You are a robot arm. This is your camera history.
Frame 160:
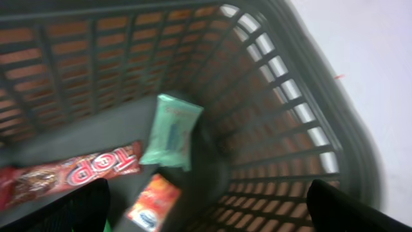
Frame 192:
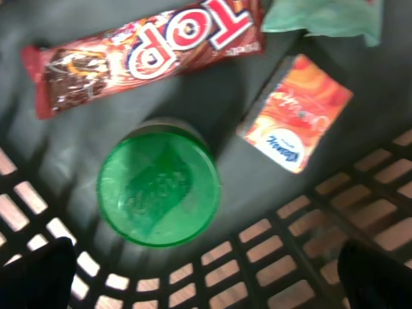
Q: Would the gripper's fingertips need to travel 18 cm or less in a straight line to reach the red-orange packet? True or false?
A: True
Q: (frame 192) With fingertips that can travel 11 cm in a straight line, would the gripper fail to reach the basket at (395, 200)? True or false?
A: True
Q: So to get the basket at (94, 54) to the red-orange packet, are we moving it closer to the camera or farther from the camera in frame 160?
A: Farther
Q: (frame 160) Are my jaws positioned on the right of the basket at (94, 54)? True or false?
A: True
